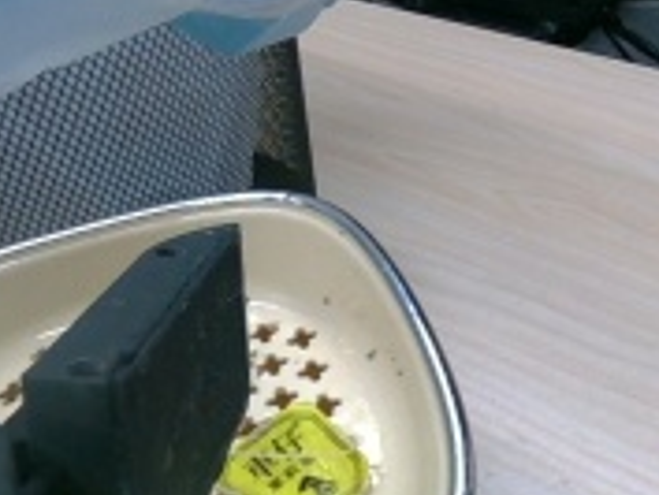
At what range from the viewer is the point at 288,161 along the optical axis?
1.218 feet

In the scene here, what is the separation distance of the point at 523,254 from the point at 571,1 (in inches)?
60.37

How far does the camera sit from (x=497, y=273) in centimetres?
37.8

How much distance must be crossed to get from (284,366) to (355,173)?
0.859ft

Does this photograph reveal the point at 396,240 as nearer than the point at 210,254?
No

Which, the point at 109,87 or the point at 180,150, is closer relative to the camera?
the point at 109,87

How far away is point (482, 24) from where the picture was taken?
6.076 ft

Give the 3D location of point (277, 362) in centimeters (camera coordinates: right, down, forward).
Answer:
(-1.3, 3.0, 21.7)

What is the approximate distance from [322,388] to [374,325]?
21mm

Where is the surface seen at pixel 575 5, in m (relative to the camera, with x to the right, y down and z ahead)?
(0.551, -0.543, 1.741)

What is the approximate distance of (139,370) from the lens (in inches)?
2.83

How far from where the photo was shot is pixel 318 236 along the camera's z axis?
21.7 centimetres

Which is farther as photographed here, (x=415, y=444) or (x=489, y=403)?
(x=489, y=403)

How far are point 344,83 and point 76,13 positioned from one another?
35.1 cm

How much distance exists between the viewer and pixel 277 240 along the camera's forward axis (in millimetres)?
226

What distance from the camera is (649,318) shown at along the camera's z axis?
1.111 feet

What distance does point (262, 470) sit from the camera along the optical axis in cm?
18.7
